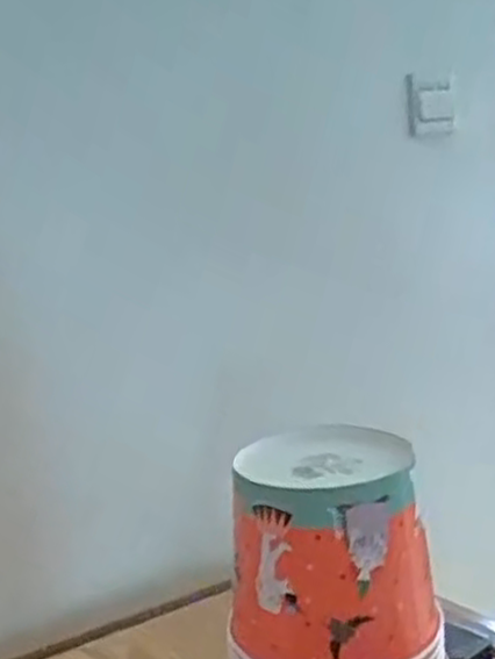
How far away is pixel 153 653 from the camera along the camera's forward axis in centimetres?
85.6

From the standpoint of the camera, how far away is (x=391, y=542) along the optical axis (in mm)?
570

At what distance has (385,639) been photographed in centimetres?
56.9

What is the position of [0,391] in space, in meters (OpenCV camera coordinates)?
(-0.396, 0.100, 1.371)

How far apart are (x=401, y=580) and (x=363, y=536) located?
47 millimetres

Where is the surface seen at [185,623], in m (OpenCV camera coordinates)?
(-0.067, 0.319, 0.909)

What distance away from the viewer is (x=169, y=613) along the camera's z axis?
937 millimetres

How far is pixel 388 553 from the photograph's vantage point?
1.870 ft

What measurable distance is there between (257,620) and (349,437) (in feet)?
0.502

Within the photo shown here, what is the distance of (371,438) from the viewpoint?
0.647 meters

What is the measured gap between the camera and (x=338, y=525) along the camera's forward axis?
0.554m

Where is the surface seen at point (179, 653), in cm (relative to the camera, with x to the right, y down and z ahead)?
(-6.9, 32.9, 84.8)

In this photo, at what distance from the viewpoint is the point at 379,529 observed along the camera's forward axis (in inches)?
22.21

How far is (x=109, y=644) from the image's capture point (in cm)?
88.3
